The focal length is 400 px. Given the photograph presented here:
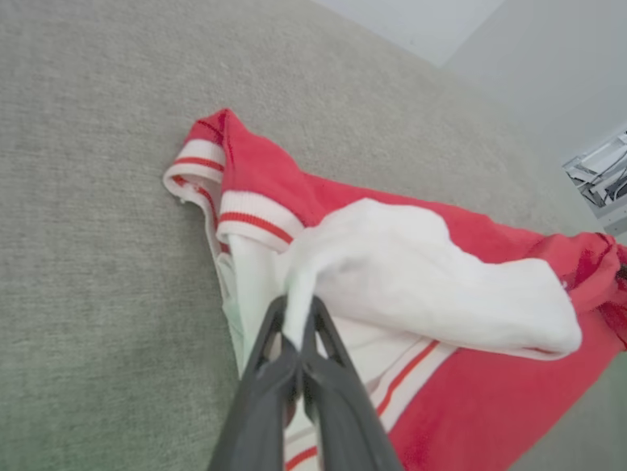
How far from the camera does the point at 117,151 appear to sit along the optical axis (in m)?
0.150

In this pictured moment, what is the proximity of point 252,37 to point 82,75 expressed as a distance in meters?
0.115

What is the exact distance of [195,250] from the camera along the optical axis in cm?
14.8

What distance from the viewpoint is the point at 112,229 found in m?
0.134

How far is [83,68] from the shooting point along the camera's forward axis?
0.530ft

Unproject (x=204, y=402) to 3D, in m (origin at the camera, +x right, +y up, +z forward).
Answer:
(-0.035, -0.054, 0.126)

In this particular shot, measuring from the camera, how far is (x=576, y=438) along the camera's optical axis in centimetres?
25.6

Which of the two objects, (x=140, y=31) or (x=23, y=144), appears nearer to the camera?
(x=23, y=144)

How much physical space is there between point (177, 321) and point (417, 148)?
21.3 cm

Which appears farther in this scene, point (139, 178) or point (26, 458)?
point (139, 178)

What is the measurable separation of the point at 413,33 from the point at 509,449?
0.650 m

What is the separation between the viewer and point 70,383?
0.108m

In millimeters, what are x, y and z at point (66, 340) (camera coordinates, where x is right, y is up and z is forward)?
(-72, -31, 112)

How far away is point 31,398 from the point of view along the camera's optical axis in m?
0.102

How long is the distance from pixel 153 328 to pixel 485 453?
16.3cm

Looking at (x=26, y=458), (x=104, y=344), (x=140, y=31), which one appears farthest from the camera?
(x=140, y=31)

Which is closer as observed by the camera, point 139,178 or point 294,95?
point 139,178

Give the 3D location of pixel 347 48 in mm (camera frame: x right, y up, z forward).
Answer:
(25, 143, 308)

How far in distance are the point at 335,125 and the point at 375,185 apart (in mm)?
43

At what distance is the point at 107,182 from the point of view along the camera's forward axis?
0.466 ft

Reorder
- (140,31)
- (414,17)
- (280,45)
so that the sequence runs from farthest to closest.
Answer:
(414,17), (280,45), (140,31)

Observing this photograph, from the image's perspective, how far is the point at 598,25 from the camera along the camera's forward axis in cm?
79.8

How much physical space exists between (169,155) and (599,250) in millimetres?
374
